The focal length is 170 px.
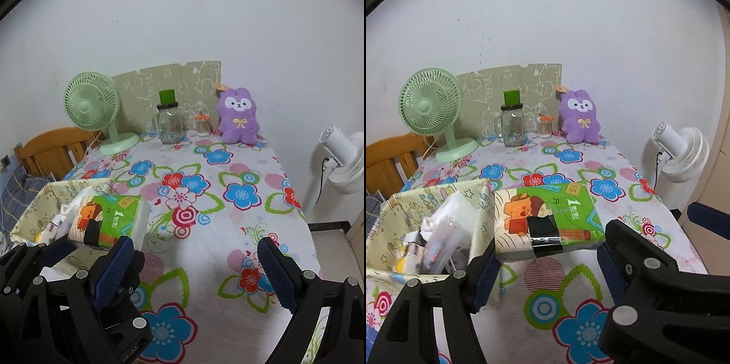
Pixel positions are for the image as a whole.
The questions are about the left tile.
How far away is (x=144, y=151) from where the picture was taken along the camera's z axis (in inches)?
23.09

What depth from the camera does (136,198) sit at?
0.150m

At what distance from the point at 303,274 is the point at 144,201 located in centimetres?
13.3

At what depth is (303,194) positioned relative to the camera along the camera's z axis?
0.785 metres

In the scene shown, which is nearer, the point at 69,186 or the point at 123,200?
the point at 123,200

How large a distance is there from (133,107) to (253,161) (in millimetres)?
539

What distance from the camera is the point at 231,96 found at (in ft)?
1.773

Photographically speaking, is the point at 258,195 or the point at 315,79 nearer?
the point at 258,195

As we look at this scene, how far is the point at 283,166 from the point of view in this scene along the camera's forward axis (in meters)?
0.719

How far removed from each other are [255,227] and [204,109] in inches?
20.72

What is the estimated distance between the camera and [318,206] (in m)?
0.829

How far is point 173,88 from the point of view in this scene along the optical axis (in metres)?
0.612

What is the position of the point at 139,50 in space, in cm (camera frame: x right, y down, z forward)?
(-18.1, -52.3, 52.4)

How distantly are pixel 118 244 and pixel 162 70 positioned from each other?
2.199ft

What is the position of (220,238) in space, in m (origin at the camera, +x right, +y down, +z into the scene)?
(0.063, 0.093, 0.272)

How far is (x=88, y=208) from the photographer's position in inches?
5.83

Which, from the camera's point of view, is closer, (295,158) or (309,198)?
(295,158)
